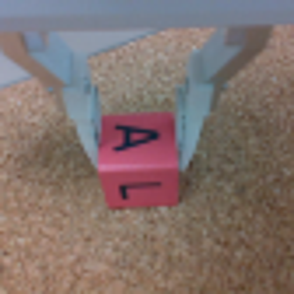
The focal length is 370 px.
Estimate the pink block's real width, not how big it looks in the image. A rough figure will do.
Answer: 4 centimeters
